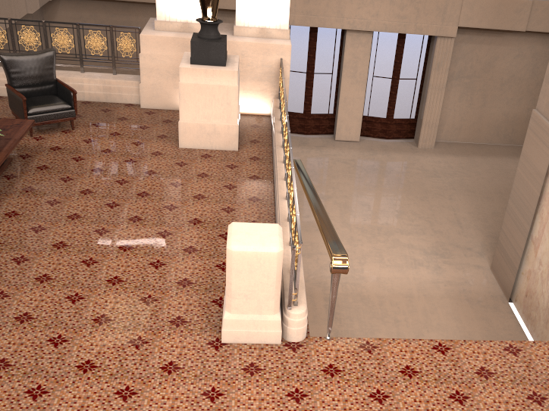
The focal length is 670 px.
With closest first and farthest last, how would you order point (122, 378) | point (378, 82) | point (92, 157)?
point (122, 378), point (92, 157), point (378, 82)

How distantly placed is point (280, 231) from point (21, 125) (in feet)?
12.4

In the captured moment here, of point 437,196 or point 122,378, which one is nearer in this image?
point 122,378

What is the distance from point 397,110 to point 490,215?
4.31 meters

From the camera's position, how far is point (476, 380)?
183 inches

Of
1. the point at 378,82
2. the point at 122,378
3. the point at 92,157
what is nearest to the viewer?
the point at 122,378

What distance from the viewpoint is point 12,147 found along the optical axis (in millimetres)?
6803

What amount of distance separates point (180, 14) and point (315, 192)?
3.64 m

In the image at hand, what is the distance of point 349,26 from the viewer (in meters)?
15.5

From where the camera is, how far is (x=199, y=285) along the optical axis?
5571mm

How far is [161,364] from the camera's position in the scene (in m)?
4.66

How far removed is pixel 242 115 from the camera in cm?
933

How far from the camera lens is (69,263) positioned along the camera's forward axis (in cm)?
578

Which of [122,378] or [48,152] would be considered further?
[48,152]

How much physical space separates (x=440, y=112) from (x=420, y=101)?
2.17 ft

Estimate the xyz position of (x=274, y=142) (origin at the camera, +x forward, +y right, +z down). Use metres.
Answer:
(7.99, 0.00, -0.73)

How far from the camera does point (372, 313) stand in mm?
10394

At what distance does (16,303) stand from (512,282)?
8102 millimetres

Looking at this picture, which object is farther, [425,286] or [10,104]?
[425,286]

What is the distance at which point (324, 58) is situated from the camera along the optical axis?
16340mm

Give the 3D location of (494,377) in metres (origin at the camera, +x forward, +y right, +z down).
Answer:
(4.68, 1.60, 1.25)

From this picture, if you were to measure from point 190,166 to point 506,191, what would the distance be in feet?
30.9

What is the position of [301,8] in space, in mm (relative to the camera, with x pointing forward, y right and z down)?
(15318, 615, -4331)
